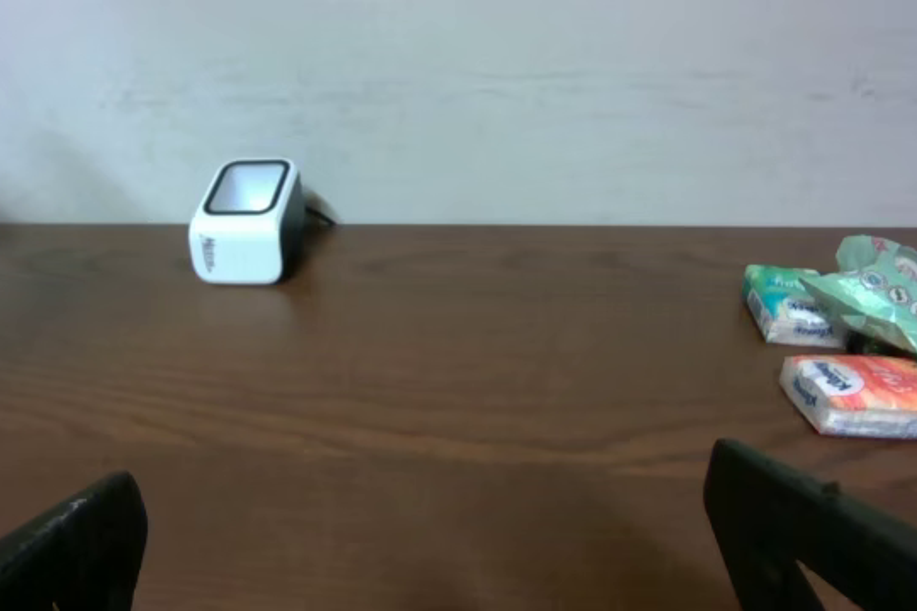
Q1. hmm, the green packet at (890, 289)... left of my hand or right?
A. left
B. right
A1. B. right

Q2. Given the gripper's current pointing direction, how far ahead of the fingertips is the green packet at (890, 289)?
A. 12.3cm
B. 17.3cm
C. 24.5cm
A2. C. 24.5cm

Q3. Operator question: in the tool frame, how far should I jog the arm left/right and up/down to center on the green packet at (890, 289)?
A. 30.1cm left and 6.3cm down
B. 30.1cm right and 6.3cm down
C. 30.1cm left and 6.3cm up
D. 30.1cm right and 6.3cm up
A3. B. 30.1cm right and 6.3cm down

